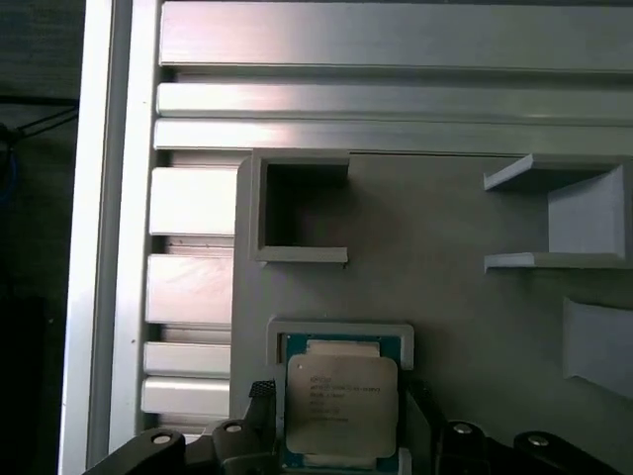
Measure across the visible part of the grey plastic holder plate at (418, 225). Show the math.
Actual span: about 14.0 cm
Edge pixels: (233, 303), (562, 315)
Apparent span = sqrt((562 - 233)^2 + (315 - 303)^2) = 329 px
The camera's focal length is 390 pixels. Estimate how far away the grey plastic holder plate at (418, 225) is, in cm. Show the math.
Depth = focal length * actual span / apparent span = 390 * 14.0 / 329 = 16.6 cm
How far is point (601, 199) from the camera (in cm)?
13.5
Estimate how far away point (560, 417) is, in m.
0.163
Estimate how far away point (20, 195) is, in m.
1.058
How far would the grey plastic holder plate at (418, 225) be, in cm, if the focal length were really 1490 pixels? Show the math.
Depth = focal length * actual span / apparent span = 1490 * 14.0 / 329 = 63.4 cm
